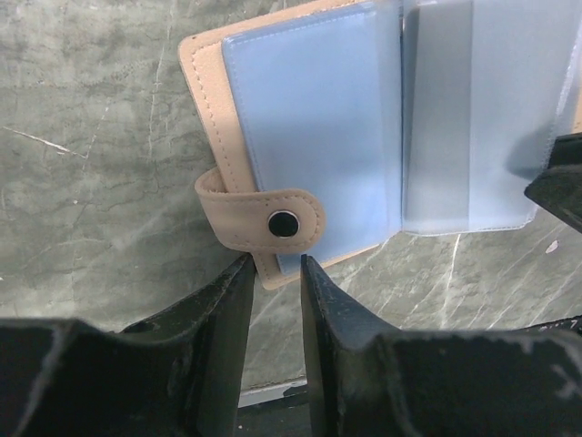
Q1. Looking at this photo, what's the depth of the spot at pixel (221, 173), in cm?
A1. Somewhere near 12.5 cm.

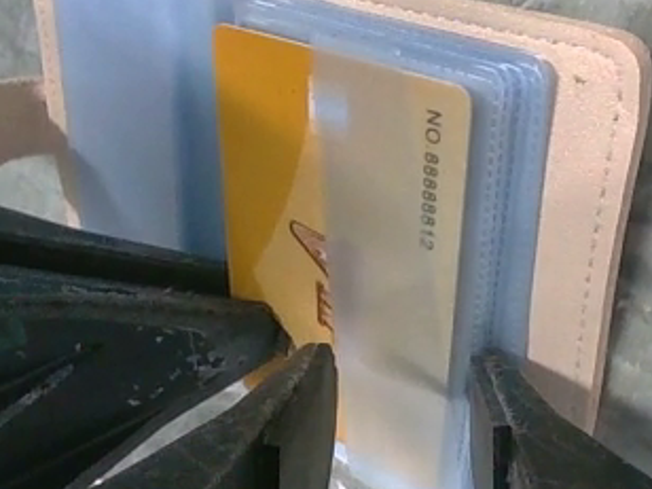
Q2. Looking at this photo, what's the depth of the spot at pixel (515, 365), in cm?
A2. Somewhere near 14.4 cm.

